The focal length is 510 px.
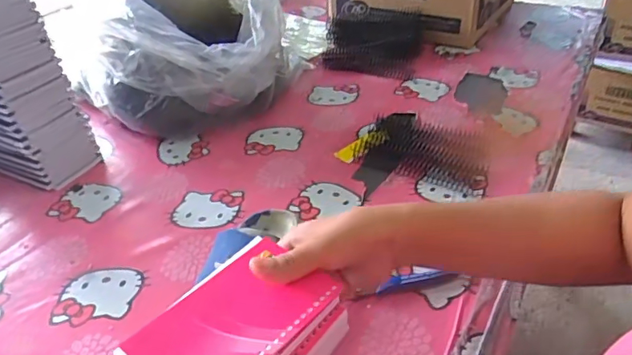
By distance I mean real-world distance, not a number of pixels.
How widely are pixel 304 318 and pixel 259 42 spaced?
447mm

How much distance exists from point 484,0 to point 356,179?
1.673 ft

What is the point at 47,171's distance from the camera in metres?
0.645

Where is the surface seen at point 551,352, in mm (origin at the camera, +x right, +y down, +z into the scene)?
(613, 456, 1335)

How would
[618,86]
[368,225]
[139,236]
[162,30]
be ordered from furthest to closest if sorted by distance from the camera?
[618,86]
[162,30]
[139,236]
[368,225]

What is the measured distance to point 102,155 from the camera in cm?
72.1

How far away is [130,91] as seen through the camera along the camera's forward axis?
0.715 metres

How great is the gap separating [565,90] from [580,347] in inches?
34.06

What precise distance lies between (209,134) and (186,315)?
1.424 feet

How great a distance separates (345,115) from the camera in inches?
30.24

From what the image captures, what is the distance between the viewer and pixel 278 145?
72.1 cm

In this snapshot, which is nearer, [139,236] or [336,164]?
[139,236]

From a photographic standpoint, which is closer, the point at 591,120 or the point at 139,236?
the point at 139,236

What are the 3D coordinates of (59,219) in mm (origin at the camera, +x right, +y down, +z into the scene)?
(-310, 50, 614)

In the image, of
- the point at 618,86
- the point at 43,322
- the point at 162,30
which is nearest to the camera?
the point at 43,322

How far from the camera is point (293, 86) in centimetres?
82.4

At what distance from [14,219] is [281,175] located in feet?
1.067

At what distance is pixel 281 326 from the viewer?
0.329 m

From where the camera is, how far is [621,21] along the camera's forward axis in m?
1.732

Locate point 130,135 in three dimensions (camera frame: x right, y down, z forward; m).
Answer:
(-0.276, -0.063, 0.754)

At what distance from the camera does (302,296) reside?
0.351 metres

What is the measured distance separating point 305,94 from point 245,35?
0.505 ft

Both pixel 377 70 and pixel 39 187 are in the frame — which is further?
pixel 377 70
